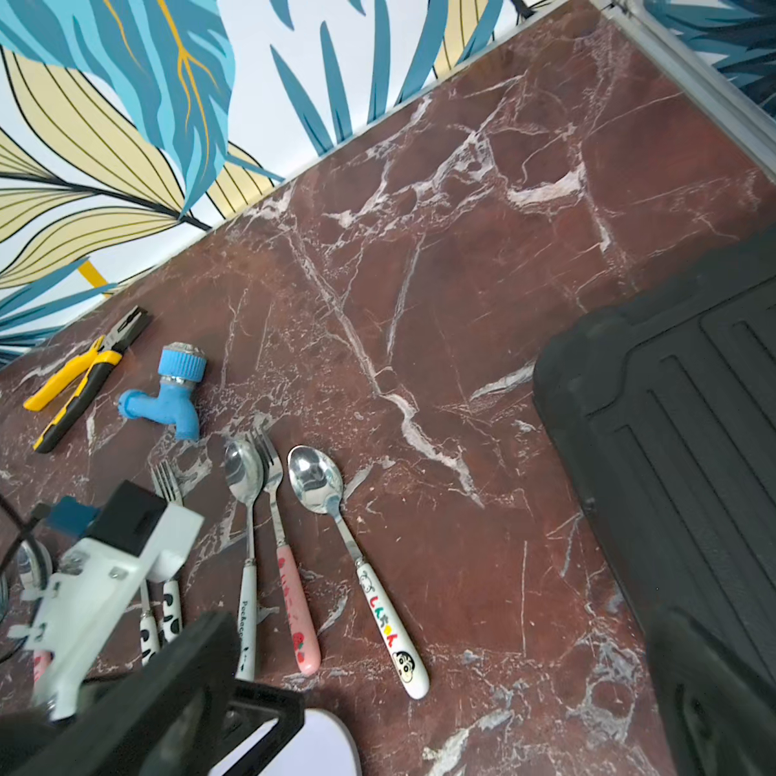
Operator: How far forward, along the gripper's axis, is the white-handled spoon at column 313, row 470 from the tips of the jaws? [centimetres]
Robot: about 19.9 centimetres
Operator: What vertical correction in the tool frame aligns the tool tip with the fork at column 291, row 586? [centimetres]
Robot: down by 17.4 centimetres
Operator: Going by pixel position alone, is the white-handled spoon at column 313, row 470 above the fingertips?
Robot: yes
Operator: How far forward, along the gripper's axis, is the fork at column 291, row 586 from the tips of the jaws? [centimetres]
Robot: about 15.6 centimetres
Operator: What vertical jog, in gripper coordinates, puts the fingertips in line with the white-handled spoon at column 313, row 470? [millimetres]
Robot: down by 111 millimetres
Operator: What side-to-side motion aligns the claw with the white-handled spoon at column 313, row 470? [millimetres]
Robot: left by 96 millimetres
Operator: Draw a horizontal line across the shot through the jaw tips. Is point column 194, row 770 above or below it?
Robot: below
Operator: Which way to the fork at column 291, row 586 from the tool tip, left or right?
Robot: left
